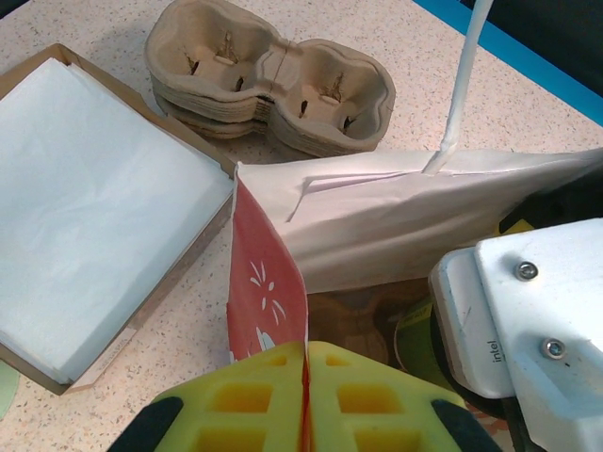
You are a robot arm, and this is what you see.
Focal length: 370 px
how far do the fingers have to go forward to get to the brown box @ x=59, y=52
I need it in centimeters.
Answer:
29.1
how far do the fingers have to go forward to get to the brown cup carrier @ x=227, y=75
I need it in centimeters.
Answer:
30.6
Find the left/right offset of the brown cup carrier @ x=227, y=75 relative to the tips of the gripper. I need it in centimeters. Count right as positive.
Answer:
-7.7
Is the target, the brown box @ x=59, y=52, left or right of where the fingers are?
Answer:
left
